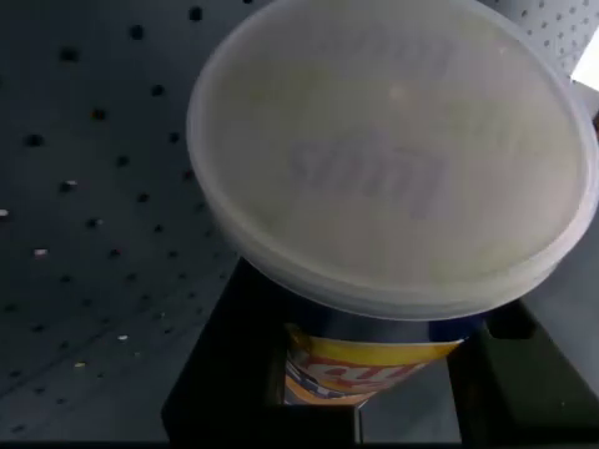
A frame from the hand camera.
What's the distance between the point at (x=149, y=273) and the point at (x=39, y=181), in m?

0.092

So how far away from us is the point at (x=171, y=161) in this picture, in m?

0.228

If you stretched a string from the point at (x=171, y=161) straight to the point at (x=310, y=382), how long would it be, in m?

0.162

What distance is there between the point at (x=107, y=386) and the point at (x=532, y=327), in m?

0.289

